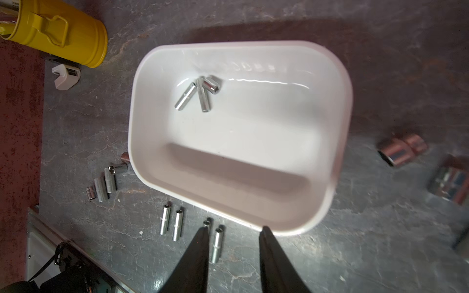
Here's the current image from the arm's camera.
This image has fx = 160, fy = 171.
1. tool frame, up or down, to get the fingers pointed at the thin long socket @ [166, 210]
down
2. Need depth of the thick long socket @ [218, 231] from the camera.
24.5 centimetres
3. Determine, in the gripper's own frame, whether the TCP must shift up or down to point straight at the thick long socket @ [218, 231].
down
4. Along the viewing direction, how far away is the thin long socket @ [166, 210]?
28.0 centimetres
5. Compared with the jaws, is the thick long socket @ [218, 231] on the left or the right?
left
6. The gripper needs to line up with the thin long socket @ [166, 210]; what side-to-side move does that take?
11.1 centimetres left
